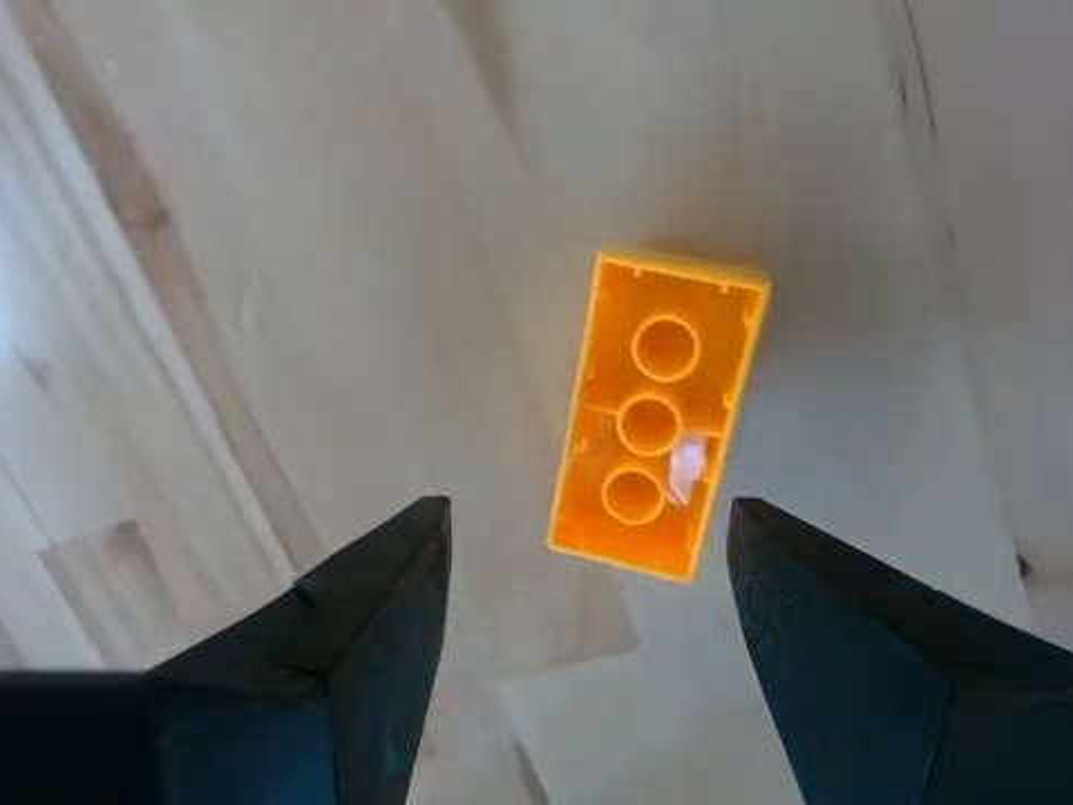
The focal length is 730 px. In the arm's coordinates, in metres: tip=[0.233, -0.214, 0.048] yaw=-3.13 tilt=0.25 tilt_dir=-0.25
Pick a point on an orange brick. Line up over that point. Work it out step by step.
Orange brick: at (658, 419)
Spot straight below the gripper: (631, 456)
Offset right in the image ≈ 0.005 m
Offset up in the image ≈ 0.007 m
Image right, in the arm's axes = (cos(yaw), sin(yaw)) = (cos(-3.13), sin(-3.13)) = (-1.000, -0.012)
Image up, in the arm's axes = (-sin(yaw), cos(yaw)) = (0.012, -1.000)
Move = offset right × image right + offset up × image up = 0.005 × (-1.000, -0.012) + 0.007 × (0.012, -1.000) = (-0.005, -0.007) m
Goal = tip + move = (0.233, -0.214) + (-0.005, -0.007) = (0.228, -0.221) m
Distance to move = √((-0.005)² + (-0.007)²) = 0.009 m
Lined up already (within 0.02 m)? 0.009 < 0.02, so yes
